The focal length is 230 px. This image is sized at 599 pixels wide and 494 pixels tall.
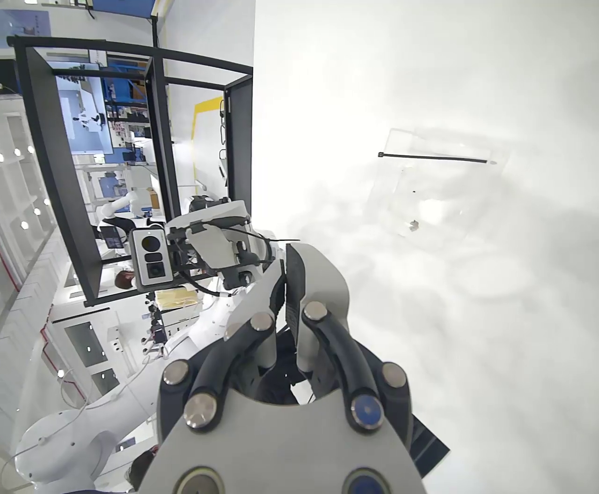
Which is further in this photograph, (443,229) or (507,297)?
(443,229)

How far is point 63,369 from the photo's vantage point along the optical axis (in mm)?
3753

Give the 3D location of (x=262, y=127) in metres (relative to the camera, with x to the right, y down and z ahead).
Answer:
(-0.062, -0.257, 0.468)

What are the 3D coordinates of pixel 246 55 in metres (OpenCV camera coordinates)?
(-0.306, -1.319, 1.453)

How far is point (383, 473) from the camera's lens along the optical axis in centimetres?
4.6

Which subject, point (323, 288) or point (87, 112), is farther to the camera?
point (87, 112)

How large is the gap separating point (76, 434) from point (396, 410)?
546mm

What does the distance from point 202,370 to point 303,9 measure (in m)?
0.470

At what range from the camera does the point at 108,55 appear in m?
2.843

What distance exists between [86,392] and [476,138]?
601.8cm

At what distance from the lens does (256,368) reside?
0.267 ft

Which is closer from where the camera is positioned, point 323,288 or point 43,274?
point 323,288

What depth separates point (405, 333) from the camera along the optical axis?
291 millimetres

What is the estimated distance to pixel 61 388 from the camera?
3.627m

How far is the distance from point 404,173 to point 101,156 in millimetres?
4883

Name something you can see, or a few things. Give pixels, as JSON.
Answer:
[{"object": "zip tie", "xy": [281, 240]}]

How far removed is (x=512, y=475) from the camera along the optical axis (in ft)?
0.660

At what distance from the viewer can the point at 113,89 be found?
10.326ft
